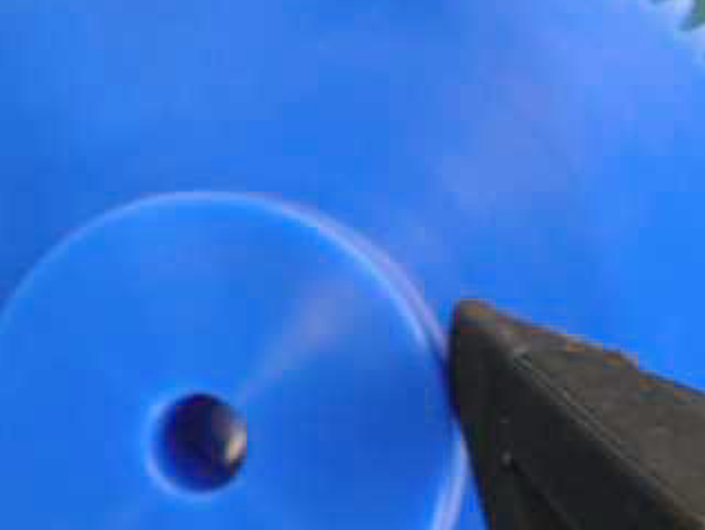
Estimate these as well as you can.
Next, the distance between pixel [572, 148] and pixel [76, 41].
[1] 0.06 metres [2] 0.09 metres [3] 0.13 metres
Answer:
1
What depth would a depth sensor at the camera report for pixel [439, 121]?
[1] 0.04 metres [2] 0.08 metres [3] 0.17 metres
Answer:
3
what depth is pixel [76, 41] at
[1] 0.10 metres [2] 0.17 metres [3] 0.31 metres [4] 0.57 metres
Answer:
2
